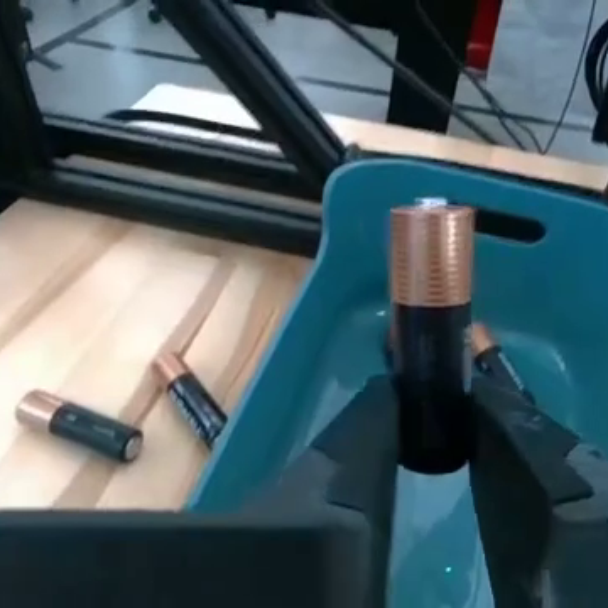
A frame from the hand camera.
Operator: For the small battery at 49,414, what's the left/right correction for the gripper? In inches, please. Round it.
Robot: left 5 in
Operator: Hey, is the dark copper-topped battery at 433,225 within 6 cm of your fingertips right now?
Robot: yes
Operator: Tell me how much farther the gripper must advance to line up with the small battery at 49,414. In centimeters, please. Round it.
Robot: roughly 9 cm
